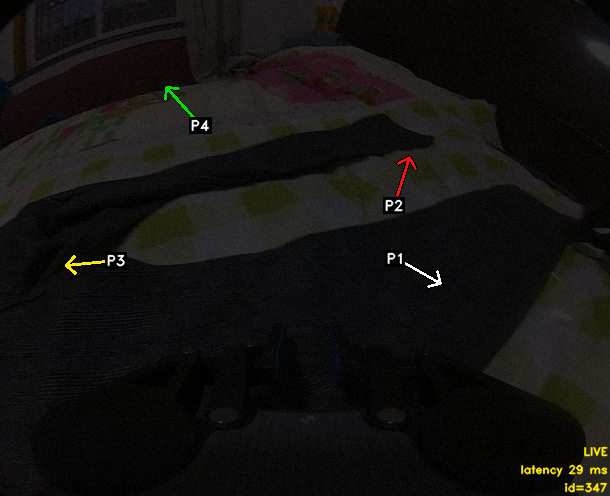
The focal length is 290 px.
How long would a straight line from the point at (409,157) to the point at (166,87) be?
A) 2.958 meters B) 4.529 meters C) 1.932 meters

C) 1.932 meters

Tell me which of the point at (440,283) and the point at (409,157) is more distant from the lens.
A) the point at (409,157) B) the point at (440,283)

A) the point at (409,157)

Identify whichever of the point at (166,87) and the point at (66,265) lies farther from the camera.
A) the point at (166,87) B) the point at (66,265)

A) the point at (166,87)

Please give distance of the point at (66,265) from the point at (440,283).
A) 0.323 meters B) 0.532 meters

A) 0.323 meters

